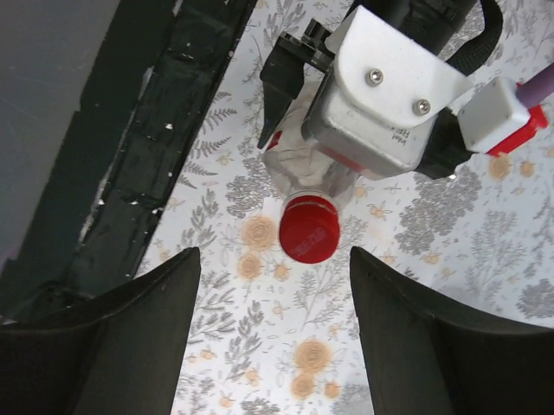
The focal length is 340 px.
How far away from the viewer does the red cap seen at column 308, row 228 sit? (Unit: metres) 0.157 metres
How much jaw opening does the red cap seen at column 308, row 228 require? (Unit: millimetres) 28 millimetres
